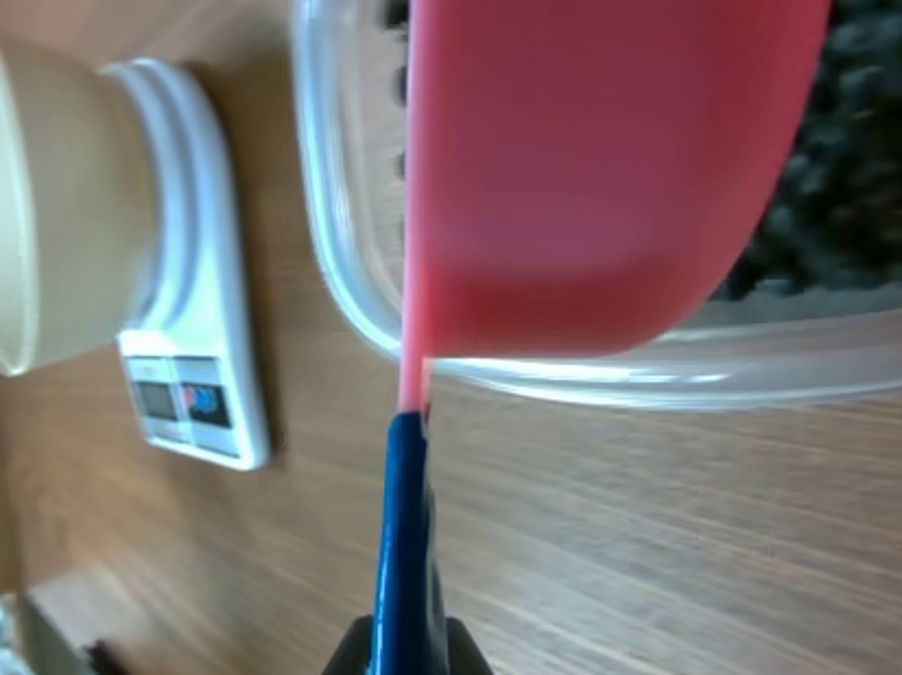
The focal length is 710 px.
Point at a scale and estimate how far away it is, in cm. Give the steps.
Pixel: (184, 346)
Opposite edges: (147, 61), (202, 456)
Size in the image = √((202 − 147)² + (456 − 61)²) = 399 px
Physical size ≈ 21.1 cm
Depth = focal length × physical size ÷ size in the image = 710 × 21.1 ÷ 399 = 37.5 cm
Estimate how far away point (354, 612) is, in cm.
34.3
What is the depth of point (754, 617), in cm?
18.7
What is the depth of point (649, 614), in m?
0.212
